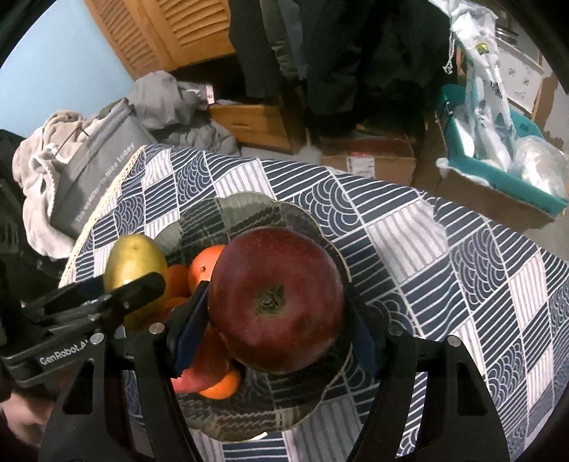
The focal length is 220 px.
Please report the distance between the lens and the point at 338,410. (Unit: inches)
5.2 inches.

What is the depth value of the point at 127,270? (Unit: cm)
13.2 centimeters.

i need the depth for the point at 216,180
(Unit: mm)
294 millimeters.

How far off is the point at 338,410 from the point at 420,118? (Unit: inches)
24.1 inches.

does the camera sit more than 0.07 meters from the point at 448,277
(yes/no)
Yes.

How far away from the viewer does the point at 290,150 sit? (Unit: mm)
759 millimeters.

